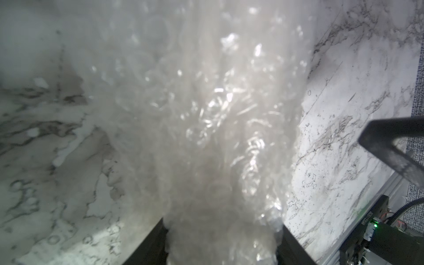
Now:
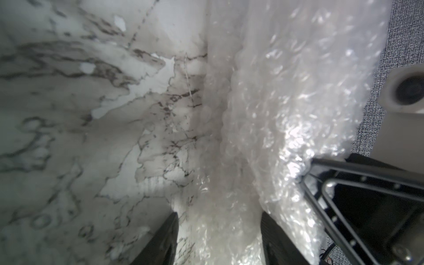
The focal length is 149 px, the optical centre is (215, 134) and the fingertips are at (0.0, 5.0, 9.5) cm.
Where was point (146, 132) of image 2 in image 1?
[106, 161]
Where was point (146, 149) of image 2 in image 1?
[111, 174]
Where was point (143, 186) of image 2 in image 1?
[121, 202]
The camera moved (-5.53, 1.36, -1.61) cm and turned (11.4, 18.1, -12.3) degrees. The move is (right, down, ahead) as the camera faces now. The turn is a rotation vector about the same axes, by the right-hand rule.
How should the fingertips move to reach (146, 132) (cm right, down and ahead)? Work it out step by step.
Match in image 1: (106, 161)
Lens distortion: small
With the camera's turn undone = (106, 161) rotated by (-11.4, -18.1, 12.3) degrees = (-12, 169)
Disparity in x = -12 - 146 = -158 px
Pixels from centre = -12 - 215 = -227 px
Depth = (focal length * move right - pixels from centre * move ahead) / disparity = (149 * (-5.53) - (-227) * (-1.61)) / (-158) = (-823.97 - 365.47) / (-158) = -1189.44 / (-158) = 7.5 cm
Right of the camera = (x - centre x) * depth / focal length = (146 - 215) * 7.5 / 149 = -3.5 cm
Down from the camera = (y - centre y) * depth / focal length = (132 - 134) * 7.5 / 149 = -0.1 cm
Offset = (right, down, depth) - fingertips = (-3.5, -0.1, 7.5) - (0.0, 5.0, 9.5) = (-3.5, -5.1, -2.0) cm
Between the fingers? no
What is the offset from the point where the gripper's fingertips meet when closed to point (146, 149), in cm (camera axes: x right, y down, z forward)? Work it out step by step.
Match in image 1: (111, 174)
Lens distortion: small
With the camera's turn undone = (111, 174) rotated by (-11.4, -18.1, 12.3) degrees = (-12, 189)
Disparity in x = -12 - 146 = -158 px
Pixels from centre = -12 - 215 = -227 px
Depth = (focal length * move right - pixels from centre * move ahead) / disparity = (149 * (-5.53) - (-227) * (-1.61)) / (-158) = (-823.97 - 365.47) / (-158) = -1189.44 / (-158) = 7.5 cm
Right of the camera = (x - centre x) * depth / focal length = (146 - 215) * 7.5 / 149 = -3.5 cm
Down from the camera = (y - centre y) * depth / focal length = (149 - 134) * 7.5 / 149 = 0.8 cm
Offset = (right, down, depth) - fingertips = (-3.5, 0.8, 7.5) - (0.0, 5.0, 9.5) = (-3.5, -4.2, -2.0) cm
Between the fingers? no
